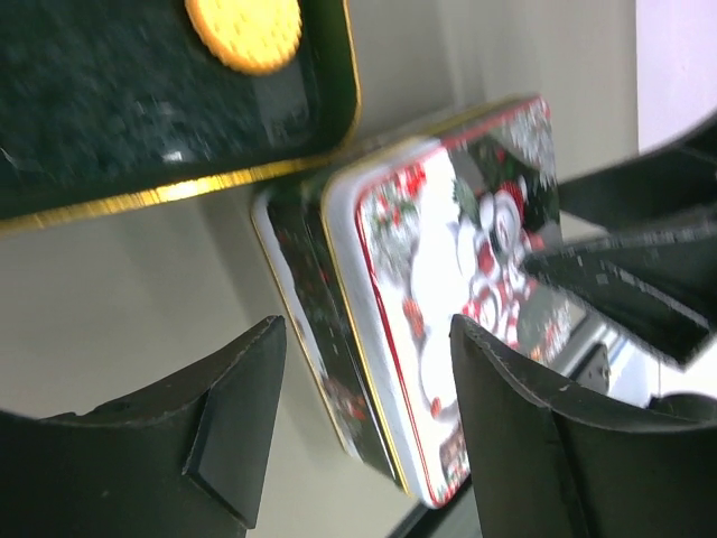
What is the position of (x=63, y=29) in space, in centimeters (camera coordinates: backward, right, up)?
(-14.4, -10.0, 8.0)

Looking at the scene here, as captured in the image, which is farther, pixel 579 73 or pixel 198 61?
pixel 579 73

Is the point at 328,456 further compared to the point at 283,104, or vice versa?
the point at 328,456

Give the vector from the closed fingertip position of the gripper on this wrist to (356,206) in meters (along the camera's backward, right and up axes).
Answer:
(-0.007, -0.004, 0.042)

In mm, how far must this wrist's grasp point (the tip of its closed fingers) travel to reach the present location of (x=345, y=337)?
41

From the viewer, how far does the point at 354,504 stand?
0.27 m

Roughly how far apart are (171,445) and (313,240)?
11.5 centimetres

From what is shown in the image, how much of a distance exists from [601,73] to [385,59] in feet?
1.00

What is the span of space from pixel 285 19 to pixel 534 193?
0.486ft

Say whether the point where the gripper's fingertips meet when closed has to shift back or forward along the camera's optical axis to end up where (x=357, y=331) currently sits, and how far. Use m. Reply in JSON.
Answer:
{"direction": "forward", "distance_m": 0.030}

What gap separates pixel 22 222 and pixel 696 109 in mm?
642

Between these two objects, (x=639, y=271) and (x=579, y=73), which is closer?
(x=639, y=271)

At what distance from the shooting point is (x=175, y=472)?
0.07 metres

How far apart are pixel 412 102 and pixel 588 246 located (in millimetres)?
133

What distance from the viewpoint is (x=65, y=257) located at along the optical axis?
0.505ft

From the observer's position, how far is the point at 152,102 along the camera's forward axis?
0.17m

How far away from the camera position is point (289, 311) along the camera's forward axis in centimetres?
21.9

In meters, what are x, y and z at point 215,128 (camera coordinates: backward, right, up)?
(-0.182, -0.062, 0.059)

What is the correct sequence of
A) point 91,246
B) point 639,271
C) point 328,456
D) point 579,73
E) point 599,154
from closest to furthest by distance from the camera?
point 91,246
point 639,271
point 328,456
point 579,73
point 599,154

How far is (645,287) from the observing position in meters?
0.19

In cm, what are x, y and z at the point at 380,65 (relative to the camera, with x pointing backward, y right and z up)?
(-24.1, 0.9, 11.3)

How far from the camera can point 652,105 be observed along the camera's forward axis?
532 mm

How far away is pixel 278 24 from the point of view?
18.2 centimetres

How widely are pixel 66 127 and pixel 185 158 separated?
4.1 centimetres

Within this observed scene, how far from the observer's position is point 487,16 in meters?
0.30

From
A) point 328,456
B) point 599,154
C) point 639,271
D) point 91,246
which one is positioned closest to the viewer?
point 91,246

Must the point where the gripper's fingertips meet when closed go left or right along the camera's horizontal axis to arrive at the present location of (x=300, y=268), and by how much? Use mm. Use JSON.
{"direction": "left", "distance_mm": 29}
